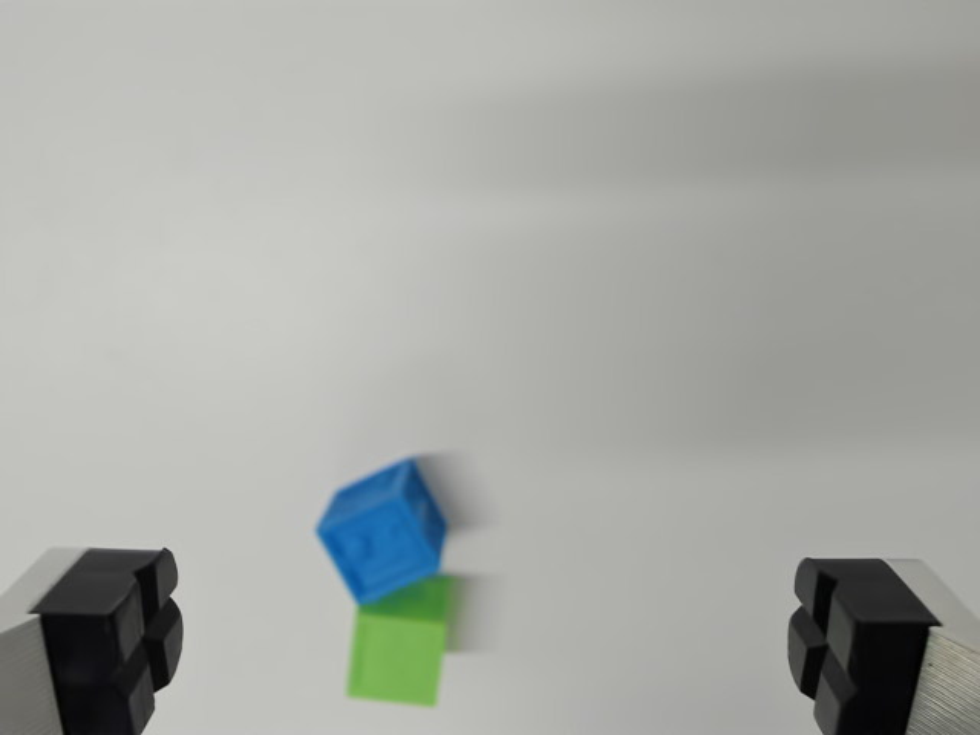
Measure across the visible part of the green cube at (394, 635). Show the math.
Real size: about 5.3 cm
Edges: (354, 631), (445, 642)
Size in pixels = sqrt((445 - 354)^2 + (642 - 631)^2) = 92 px
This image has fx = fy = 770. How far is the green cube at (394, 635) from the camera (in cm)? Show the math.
Depth = focal length * real size / size in pixels = 770 * 5.3 / 92 = 44.4 cm
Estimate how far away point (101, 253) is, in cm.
45.0
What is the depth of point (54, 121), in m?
0.433
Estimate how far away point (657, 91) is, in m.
0.427
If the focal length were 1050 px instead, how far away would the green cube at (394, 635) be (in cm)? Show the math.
Depth = focal length * real size / size in pixels = 1050 * 5.3 / 92 = 60.5 cm
